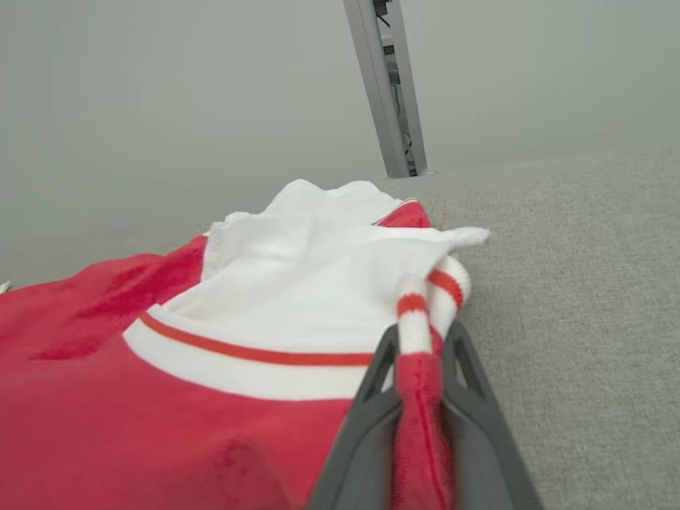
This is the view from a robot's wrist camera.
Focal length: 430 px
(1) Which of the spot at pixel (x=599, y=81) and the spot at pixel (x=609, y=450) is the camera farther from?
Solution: The spot at pixel (x=599, y=81)
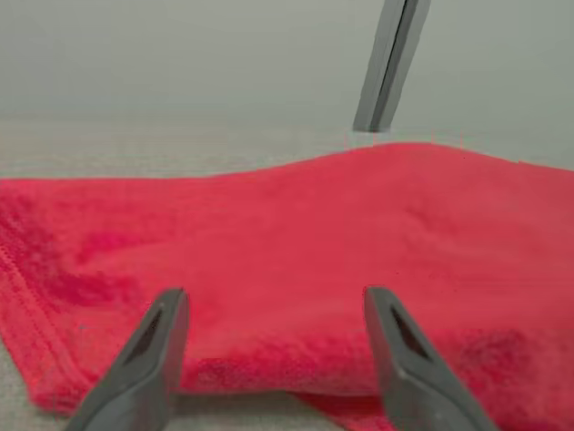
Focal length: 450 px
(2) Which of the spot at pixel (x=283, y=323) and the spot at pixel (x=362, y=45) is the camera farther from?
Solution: The spot at pixel (x=362, y=45)
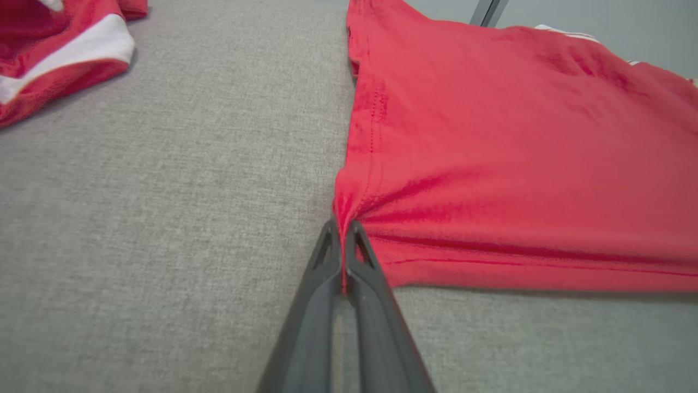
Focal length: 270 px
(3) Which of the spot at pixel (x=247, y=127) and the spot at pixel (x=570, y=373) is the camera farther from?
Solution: The spot at pixel (x=247, y=127)
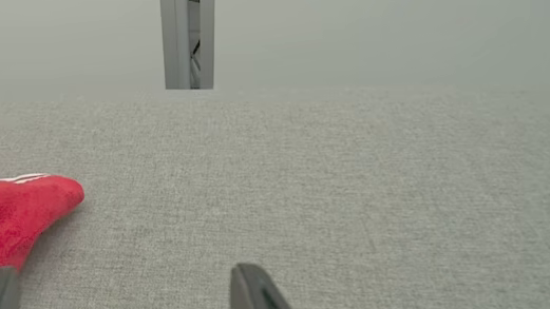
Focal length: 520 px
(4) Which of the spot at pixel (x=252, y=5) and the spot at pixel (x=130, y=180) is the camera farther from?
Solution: The spot at pixel (x=252, y=5)
